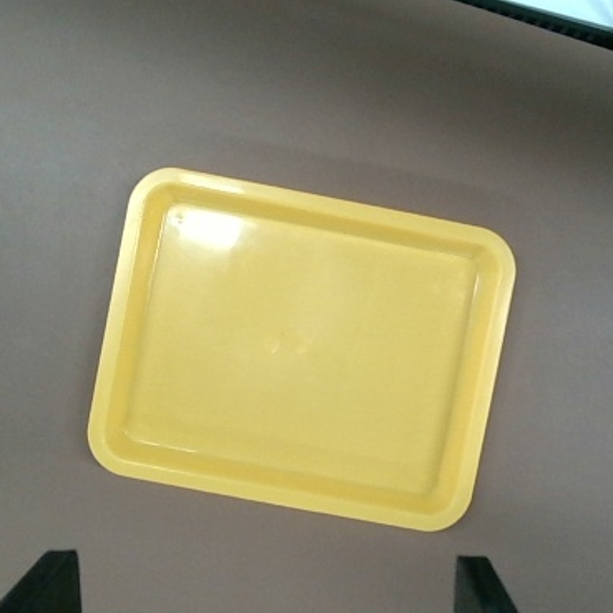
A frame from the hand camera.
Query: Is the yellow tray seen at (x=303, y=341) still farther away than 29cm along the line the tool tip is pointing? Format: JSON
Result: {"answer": true}
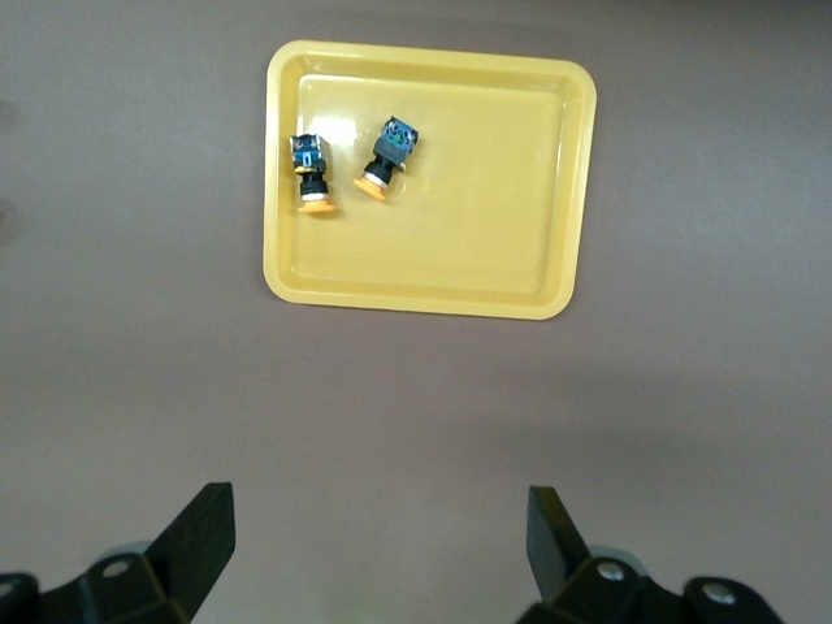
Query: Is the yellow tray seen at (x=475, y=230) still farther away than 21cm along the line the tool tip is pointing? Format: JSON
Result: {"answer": true}
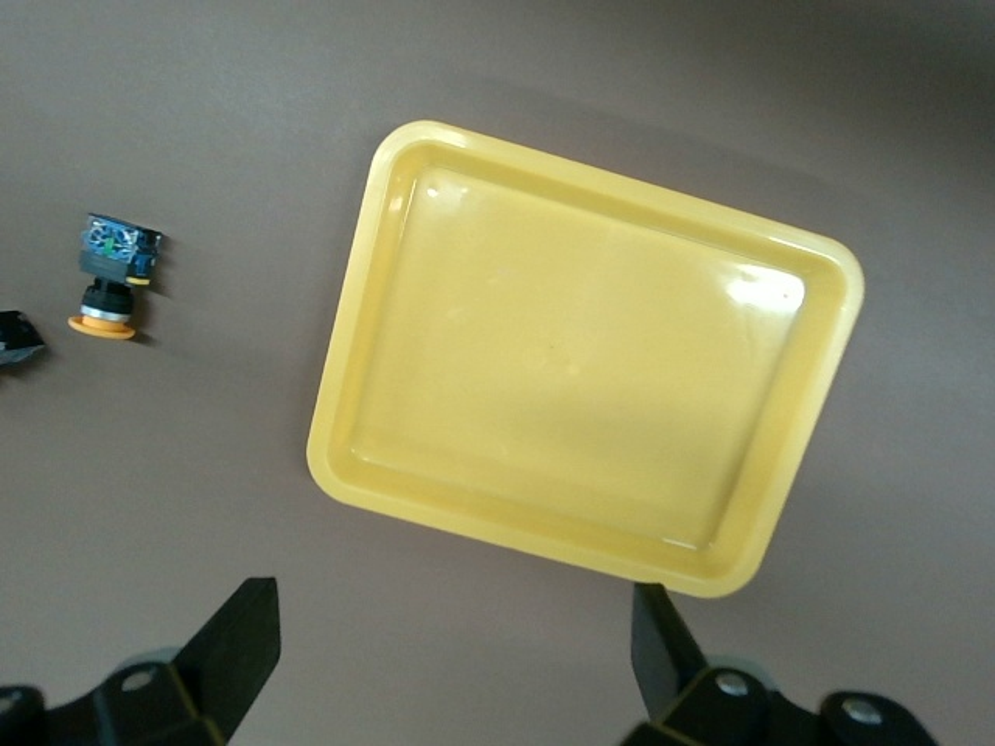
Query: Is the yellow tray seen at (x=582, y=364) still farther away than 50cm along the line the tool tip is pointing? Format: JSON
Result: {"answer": false}
